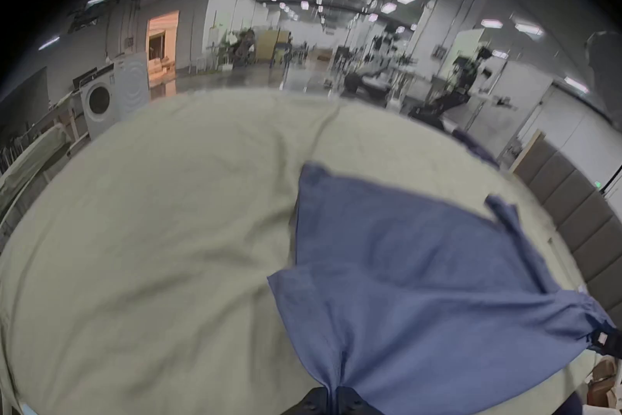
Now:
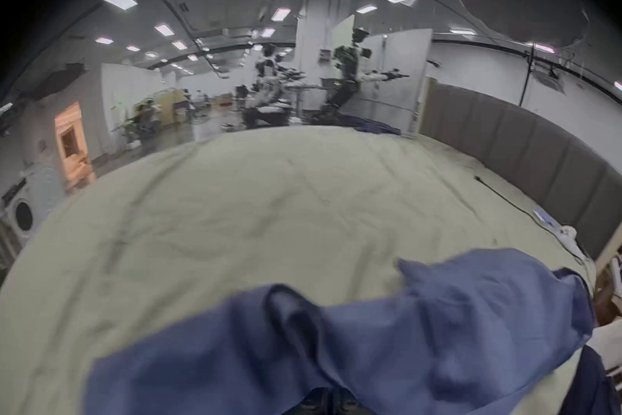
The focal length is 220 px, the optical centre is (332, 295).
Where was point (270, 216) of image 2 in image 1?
[442, 217]
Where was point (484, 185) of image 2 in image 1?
[551, 247]
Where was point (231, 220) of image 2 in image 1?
[416, 206]
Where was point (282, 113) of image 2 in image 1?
[384, 91]
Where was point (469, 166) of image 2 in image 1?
[547, 226]
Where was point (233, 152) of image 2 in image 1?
[382, 131]
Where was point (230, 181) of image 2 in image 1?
[399, 166]
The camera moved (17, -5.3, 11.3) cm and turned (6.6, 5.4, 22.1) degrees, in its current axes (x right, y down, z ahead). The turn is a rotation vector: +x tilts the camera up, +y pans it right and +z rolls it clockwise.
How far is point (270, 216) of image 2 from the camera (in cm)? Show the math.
Match in image 1: (442, 217)
Lens distortion: too large to triangulate
Depth ≈ 24.2 cm
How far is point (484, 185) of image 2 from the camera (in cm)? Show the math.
Match in image 1: (551, 247)
Lens distortion: too large to triangulate
Depth ≈ 45.3 cm
